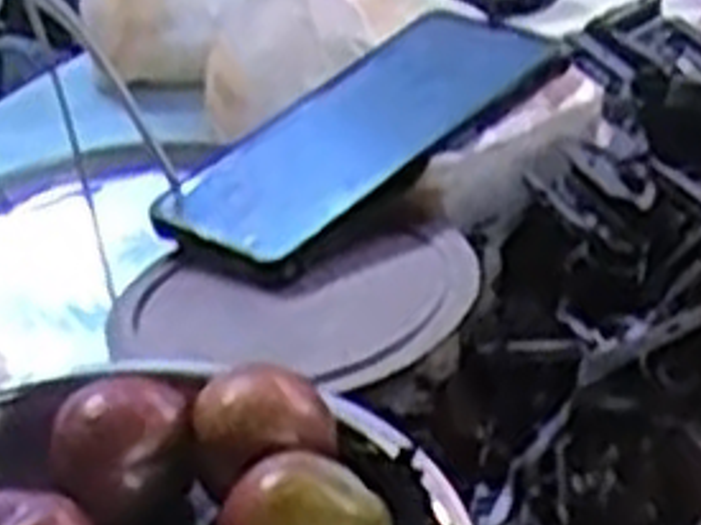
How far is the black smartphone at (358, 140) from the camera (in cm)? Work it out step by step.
Opposite edges: (205, 249), (514, 28)
Actual size parallel to the image plane ≈ 15.1 cm
Size in the image = √((514 - 205)² + (249 - 28)²) = 380 px
Focal length ≈ 1560 px
Distance from the camera = focal length · actual size / size in the image = 1560 · 15.1 / 380 = 62.0 cm
